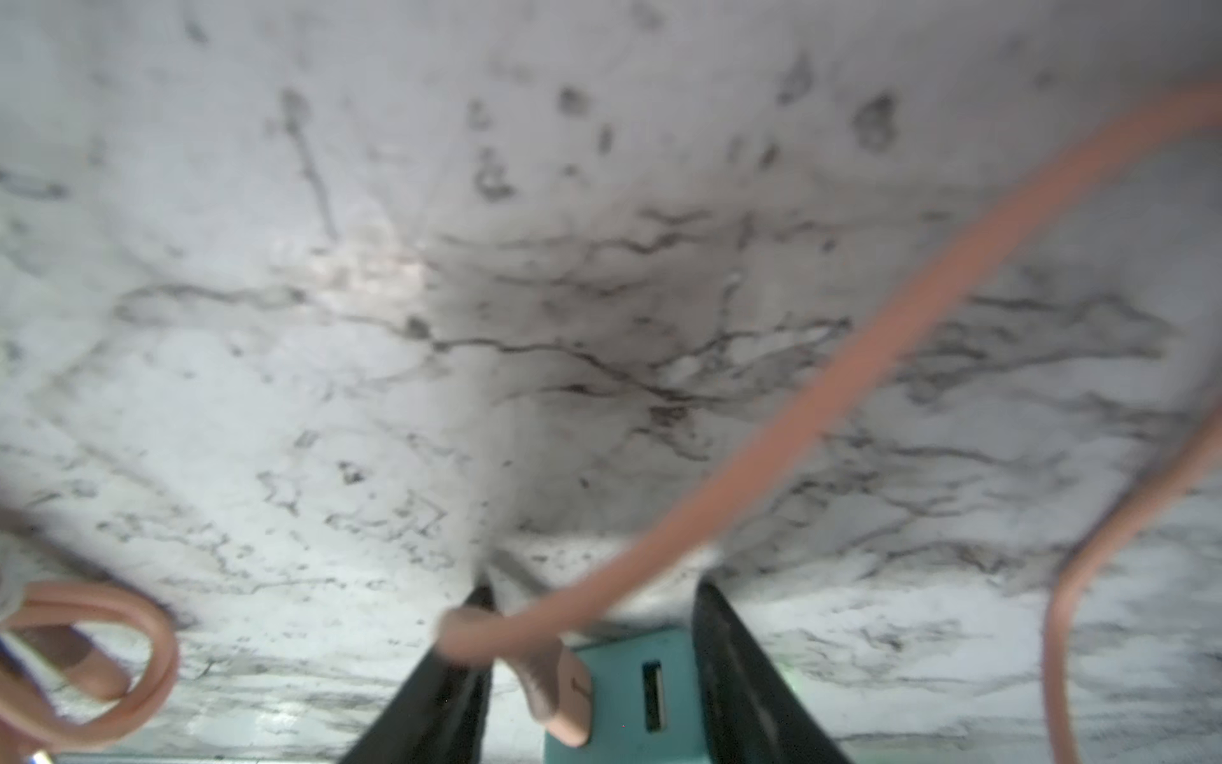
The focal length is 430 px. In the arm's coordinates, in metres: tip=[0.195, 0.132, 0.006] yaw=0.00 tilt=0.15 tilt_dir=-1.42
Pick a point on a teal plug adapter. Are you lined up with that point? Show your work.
Teal plug adapter: pixel (634, 688)
Where the gripper would land: (598, 606)
Error right in the picture ≈ 0.008 m
Error up in the picture ≈ -0.014 m
Picture right, in the arm's axes = (cos(yaw), sin(yaw)) = (cos(0.00), sin(0.00)) = (1.000, 0.000)
Picture up, in the arm's axes = (-sin(yaw), cos(yaw)) = (0.000, 1.000)
Move = error right * picture right + error up * picture up = 0.008 * (1.000, 0.000) + (-0.014) * (0.000, 1.000) = (0.008, -0.014) m
Goal = tip + move = (0.195, 0.132) + (0.008, -0.014) = (0.203, 0.118) m
Distance to move = sqrt(0.008^2 + (-0.014)^2) = 0.016 m
Lined up (within 0.02 m)? 0.016 < 0.02, so yes
